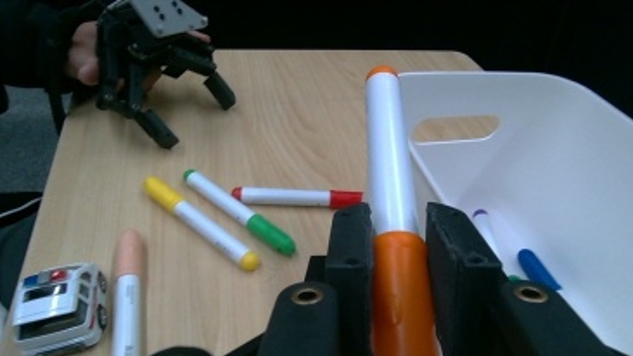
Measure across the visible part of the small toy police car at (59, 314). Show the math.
Physical size ≈ 5.4 cm
Edge pixels: (59, 267), (59, 355)
Apparent size = 355 − 267 = 88 px
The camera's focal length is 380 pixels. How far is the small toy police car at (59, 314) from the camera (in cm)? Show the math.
Depth = focal length × physical size ÷ apparent size = 380 × 5.4 ÷ 88 = 23.3 cm
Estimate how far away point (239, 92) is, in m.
0.480
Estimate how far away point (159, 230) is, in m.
0.312
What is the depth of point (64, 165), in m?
0.345
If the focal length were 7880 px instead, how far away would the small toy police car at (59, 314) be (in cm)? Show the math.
Depth = focal length × physical size ÷ apparent size = 7880 × 5.4 ÷ 88 = 483.5 cm
